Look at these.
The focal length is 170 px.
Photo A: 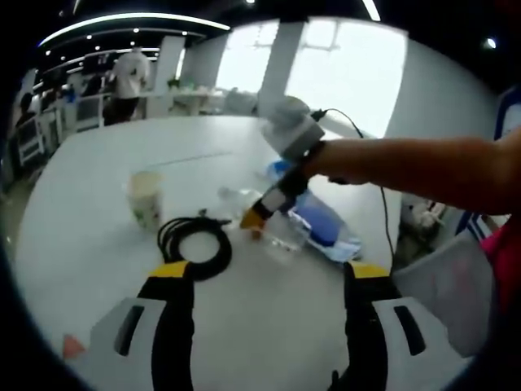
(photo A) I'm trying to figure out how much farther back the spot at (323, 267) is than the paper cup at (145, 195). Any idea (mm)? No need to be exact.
~73 millimeters
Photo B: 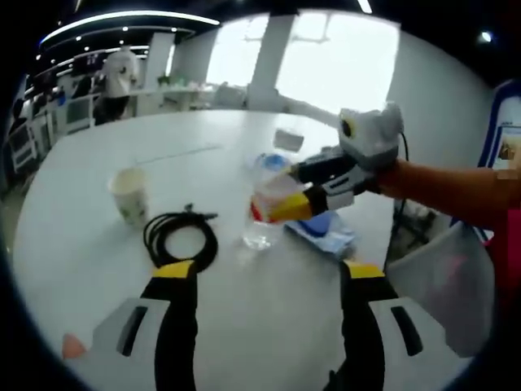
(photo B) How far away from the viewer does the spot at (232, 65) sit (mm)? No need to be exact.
~3033 millimeters
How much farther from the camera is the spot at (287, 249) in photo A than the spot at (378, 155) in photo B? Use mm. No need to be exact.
113 millimeters
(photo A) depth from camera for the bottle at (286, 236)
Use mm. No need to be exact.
~275 millimeters
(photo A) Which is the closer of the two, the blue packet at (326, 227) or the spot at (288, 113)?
the spot at (288, 113)
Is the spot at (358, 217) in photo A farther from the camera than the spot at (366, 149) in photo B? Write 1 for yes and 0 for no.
1
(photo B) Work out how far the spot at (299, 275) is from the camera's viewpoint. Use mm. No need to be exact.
~227 millimeters
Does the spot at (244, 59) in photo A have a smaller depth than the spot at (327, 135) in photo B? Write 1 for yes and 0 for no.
0
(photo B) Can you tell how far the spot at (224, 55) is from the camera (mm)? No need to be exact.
~3066 millimeters
